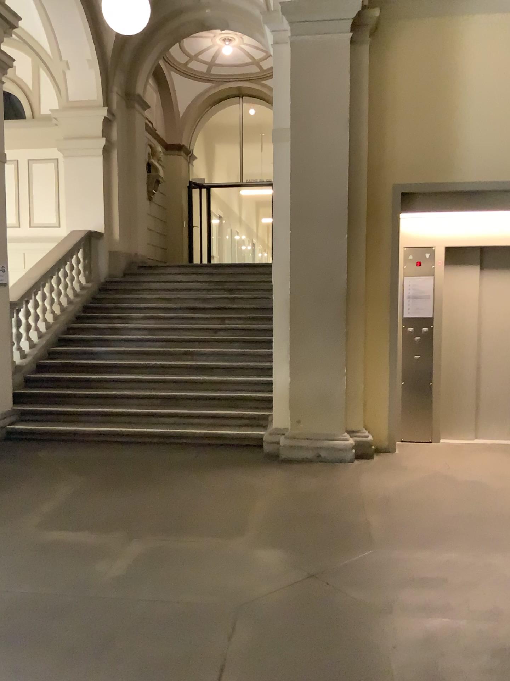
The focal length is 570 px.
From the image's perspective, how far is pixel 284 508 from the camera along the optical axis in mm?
4172

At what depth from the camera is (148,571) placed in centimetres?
322

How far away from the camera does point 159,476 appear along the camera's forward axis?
192 inches

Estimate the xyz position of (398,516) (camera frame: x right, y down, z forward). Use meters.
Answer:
(1.02, 1.29, 4.00)

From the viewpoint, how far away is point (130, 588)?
9.99 ft

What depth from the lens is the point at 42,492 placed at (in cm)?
445

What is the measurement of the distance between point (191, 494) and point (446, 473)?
2217 millimetres

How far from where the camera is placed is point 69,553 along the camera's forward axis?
11.3 ft

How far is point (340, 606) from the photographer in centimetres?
286

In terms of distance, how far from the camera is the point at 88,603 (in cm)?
289

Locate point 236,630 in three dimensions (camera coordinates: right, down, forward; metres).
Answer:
(-0.08, 1.40, 2.66)

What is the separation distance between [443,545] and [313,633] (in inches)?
50.5

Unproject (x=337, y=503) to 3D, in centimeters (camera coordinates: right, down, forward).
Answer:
(63, 128, 427)

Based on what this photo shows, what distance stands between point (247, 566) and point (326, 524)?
81 centimetres

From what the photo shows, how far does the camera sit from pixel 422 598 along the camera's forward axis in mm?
2930
